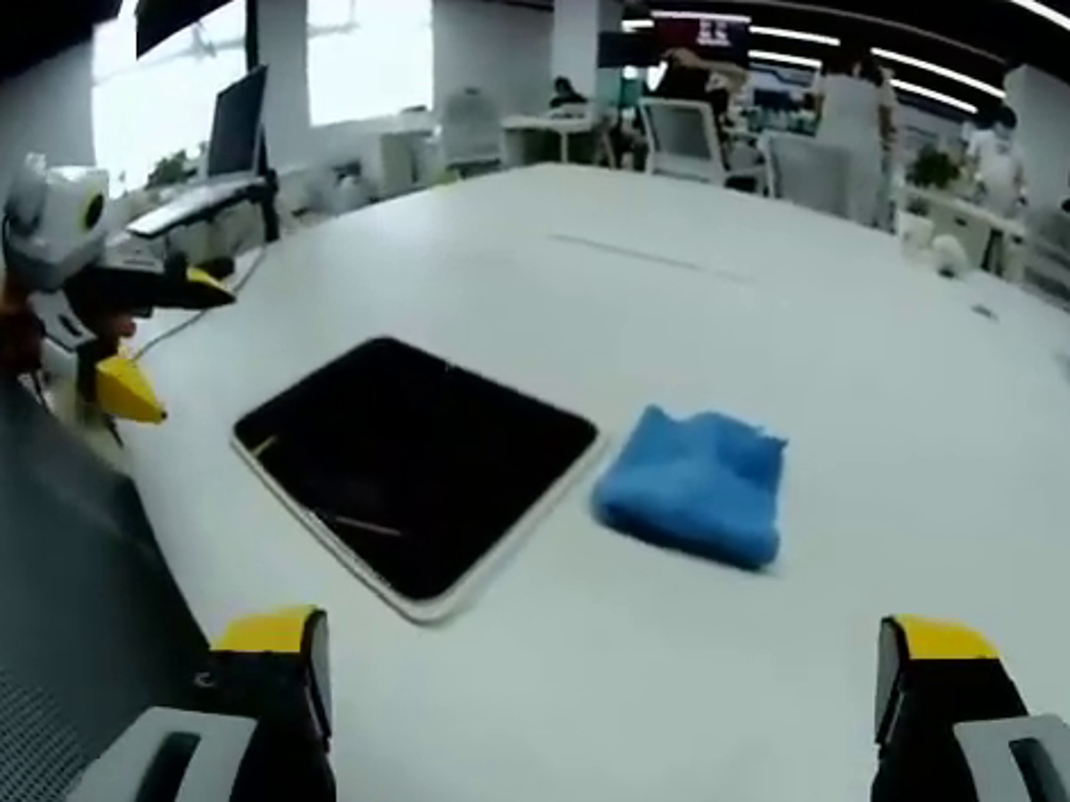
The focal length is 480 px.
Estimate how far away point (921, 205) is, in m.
2.118
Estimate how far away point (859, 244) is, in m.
0.756
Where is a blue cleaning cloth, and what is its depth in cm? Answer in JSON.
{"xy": [694, 485], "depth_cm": 23.8}
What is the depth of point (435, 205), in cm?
82.2
